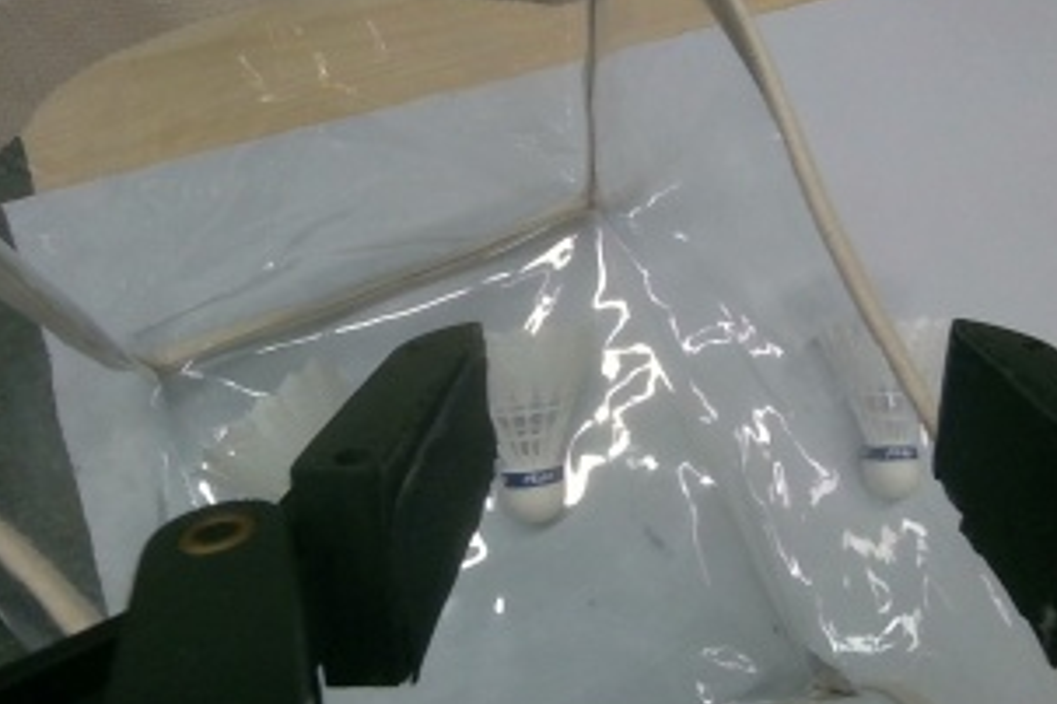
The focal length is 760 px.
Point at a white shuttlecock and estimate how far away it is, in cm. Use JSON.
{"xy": [883, 415], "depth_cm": 33.0}
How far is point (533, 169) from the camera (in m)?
0.38
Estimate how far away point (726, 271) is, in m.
0.38
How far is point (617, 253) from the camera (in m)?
0.37
